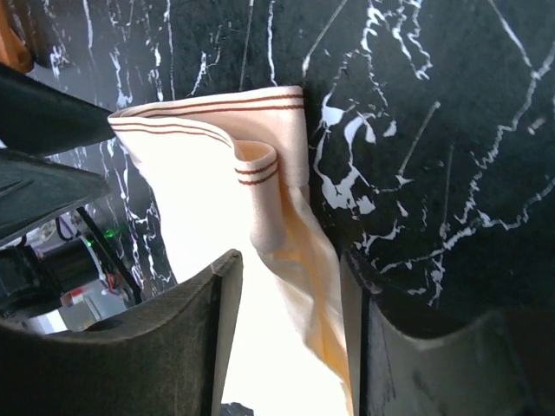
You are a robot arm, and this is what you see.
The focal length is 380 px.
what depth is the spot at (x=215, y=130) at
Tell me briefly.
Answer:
Its depth is about 15.5 cm.
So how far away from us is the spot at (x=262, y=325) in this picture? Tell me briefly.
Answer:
21.5 cm, roughly.
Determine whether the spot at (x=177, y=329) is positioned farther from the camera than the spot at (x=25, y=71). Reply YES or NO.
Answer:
NO
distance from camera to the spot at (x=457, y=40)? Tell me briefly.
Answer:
8.9 cm or so.
